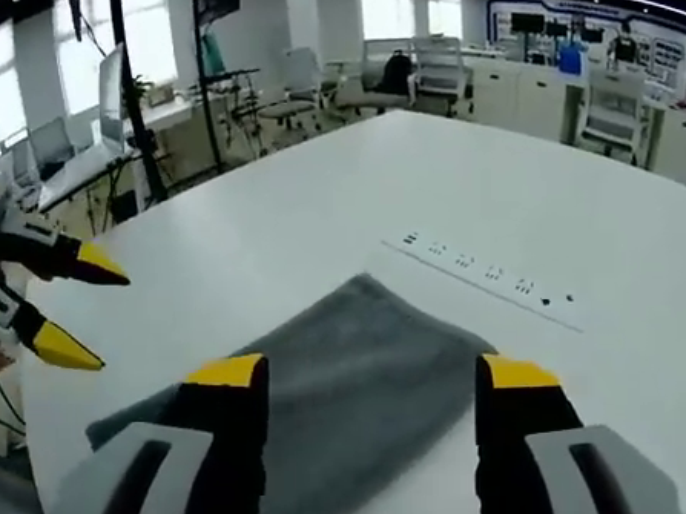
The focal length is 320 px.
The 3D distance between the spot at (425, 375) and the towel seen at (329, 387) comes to 8.5 cm.
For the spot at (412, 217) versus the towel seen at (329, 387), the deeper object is the spot at (412, 217).
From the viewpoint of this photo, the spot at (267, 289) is 39.4 cm away.
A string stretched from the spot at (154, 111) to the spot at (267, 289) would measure 244.1 cm.
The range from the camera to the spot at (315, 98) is 303.2 cm.
